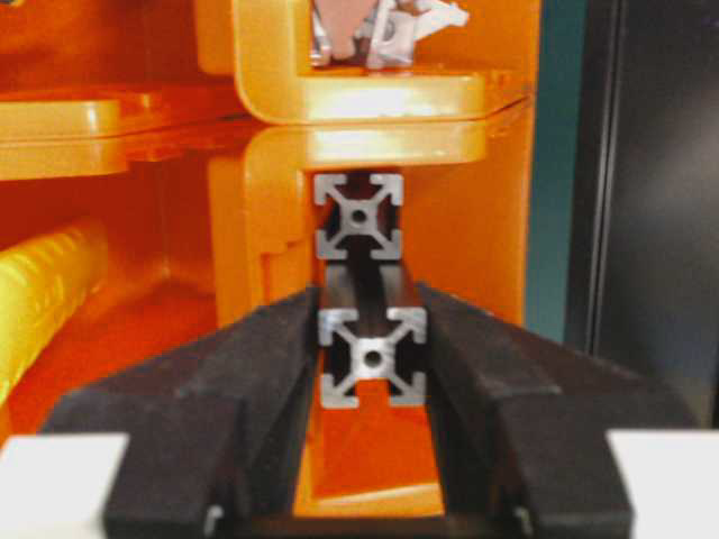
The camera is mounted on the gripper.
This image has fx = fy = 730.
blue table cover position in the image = no blue table cover in this image
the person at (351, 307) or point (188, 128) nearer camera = no person in view
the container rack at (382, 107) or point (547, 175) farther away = point (547, 175)
